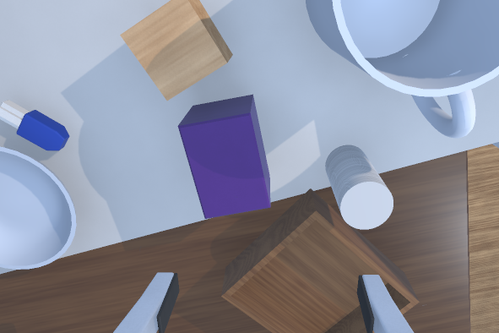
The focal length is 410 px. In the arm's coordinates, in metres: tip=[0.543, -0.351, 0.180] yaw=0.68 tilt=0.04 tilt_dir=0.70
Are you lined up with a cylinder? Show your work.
Cylinder: pixel (358, 188)
Going straight down, the gripper lands at: (267, 184)
Gap right in the picture ≈ 0.051 m
Gap up in the picture ≈ 0.026 m
Picture right, in the arm's axes = (cos(yaw), sin(yaw)) = (cos(0.68), sin(0.68)) = (0.778, 0.629)
Picture up, in the arm's axes = (-sin(yaw), cos(yaw)) = (-0.629, 0.778)
Move = gap right × picture right + gap up × picture up = 0.051 × (0.778, 0.629) + 0.026 × (-0.629, 0.778) = (0.023, 0.052) m
Goal = tip + move = (0.543, -0.351) + (0.023, 0.052) = (0.566, -0.299) m
Distance to move = √(0.023² + 0.052²) = 0.057 m
Lined up (within 0.02 m)? 0.057 ≥ 0.02, so no
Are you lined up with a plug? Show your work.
Plug: pixel (34, 126)
Going straight down, the gripper lands at: (267, 184)
Gap right in the picture ≈ -0.148 m
Gap up in the picture ≈ 0.046 m
Picture right, in the arm's axes = (cos(yaw), sin(yaw)) = (cos(0.68), sin(0.68)) = (0.778, 0.629)
Picture up, in the arm's axes = (-sin(yaw), cos(yaw)) = (-0.629, 0.778)
Move = gap right × picture right + gap up × picture up = -0.148 × (0.778, 0.629) + 0.046 × (-0.629, 0.778) = (-0.144, -0.057) m
Goal = tip + move = (0.543, -0.351) + (-0.144, -0.057) = (0.399, -0.408) m
Distance to move = √((-0.144)² + (-0.057)²) = 0.155 m
Lined up (within 0.02 m)? 0.155 ≥ 0.02, so no
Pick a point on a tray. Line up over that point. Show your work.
Tray: pixel (311, 281)
Going straight down, the gripper lands at: (267, 184)
Gap right in the picture ≈ 0.036 m
Gap up in the picture ≈ -0.083 m
Picture right, in the arm's axes = (cos(yaw), sin(yaw)) = (cos(0.68), sin(0.68)) = (0.778, 0.629)
Picture up, in the arm's axes = (-sin(yaw), cos(yaw)) = (-0.629, 0.778)
Move = gap right × picture right + gap up × picture up = 0.036 × (0.778, 0.629) + (-0.083) × (-0.629, 0.778) = (0.080, -0.042) m
Goal = tip + move = (0.543, -0.351) + (0.080, -0.042) = (0.623, -0.393) m
Distance to move = √(0.080² + (-0.042)²) = 0.090 m
Already lined up (within 0.02 m)? 0.090 ≥ 0.02, so no
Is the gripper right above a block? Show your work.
Block: pixel (226, 156)
Going straight down, the gripper lands at: (267, 184)
Gap right in the picture ≈ -0.023 m
Gap up in the picture ≈ 0.040 m
Picture right, in the arm's axes = (cos(yaw), sin(yaw)) = (cos(0.68), sin(0.68)) = (0.778, 0.629)
Picture up, in the arm's axes = (-sin(yaw), cos(yaw)) = (-0.629, 0.778)
Move = gap right × picture right + gap up × picture up = -0.023 × (0.778, 0.629) + 0.040 × (-0.629, 0.778) = (-0.043, 0.017) m
Goal = tip + move = (0.543, -0.351) + (-0.043, 0.017) = (0.500, -0.334) m
Distance to move = √((-0.043)² + 0.017²) = 0.046 m
Lined up (within 0.02 m)? 0.046 ≥ 0.02, so no
